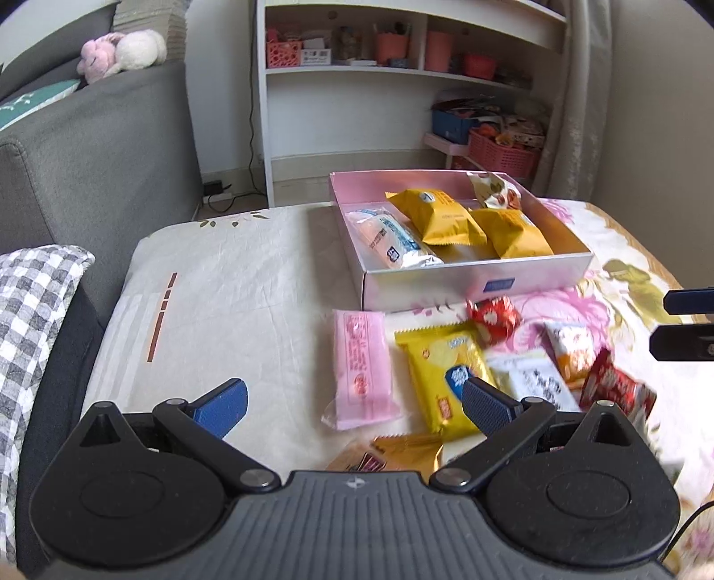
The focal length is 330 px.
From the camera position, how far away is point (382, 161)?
1.23m

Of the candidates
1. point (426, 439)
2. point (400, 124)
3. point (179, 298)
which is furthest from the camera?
point (400, 124)

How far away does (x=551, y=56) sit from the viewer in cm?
74.8

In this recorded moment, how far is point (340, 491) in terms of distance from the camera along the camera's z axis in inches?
2.16

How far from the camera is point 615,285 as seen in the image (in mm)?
319

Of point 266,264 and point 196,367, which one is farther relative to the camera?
point 266,264

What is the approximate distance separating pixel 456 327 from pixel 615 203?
99.7 centimetres

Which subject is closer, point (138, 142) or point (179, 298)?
point (179, 298)

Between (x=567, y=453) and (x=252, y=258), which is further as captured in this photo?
(x=252, y=258)

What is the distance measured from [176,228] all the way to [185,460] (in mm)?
379

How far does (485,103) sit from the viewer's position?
0.96m

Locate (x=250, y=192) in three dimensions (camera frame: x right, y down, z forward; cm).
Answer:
(-36.4, -39.4, 108.9)

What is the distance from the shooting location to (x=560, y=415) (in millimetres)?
83

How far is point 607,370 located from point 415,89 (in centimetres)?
120.1

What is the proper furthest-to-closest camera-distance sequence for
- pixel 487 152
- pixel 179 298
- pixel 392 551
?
pixel 487 152 → pixel 179 298 → pixel 392 551

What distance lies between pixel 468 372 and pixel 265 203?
100.2 centimetres

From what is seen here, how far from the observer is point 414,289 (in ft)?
0.86

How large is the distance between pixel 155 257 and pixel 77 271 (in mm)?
95

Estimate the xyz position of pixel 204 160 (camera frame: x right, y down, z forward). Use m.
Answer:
(-0.513, -0.492, 0.988)

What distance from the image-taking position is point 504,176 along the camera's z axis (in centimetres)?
41.0

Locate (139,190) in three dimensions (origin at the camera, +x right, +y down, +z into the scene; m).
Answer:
(-0.401, -0.213, 0.504)

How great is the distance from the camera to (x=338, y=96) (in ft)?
3.32

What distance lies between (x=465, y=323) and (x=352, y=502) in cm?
21.0
